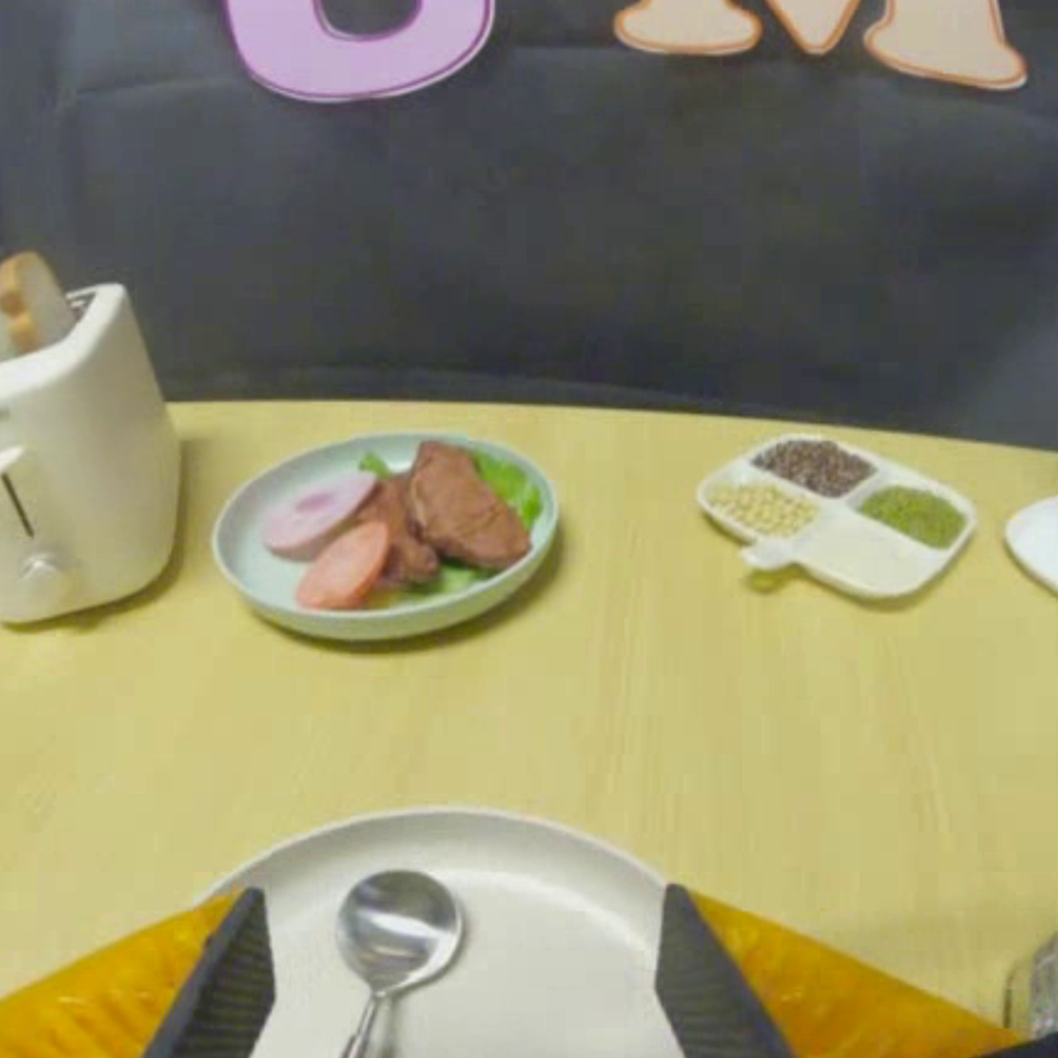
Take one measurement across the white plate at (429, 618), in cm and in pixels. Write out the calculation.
Real size: about 21.5 cm
Opposite edges: (211, 537), (554, 537)
Size in the image = 554 - 211 = 343 px
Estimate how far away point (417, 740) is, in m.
0.374
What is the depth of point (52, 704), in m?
0.406
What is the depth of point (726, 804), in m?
0.329
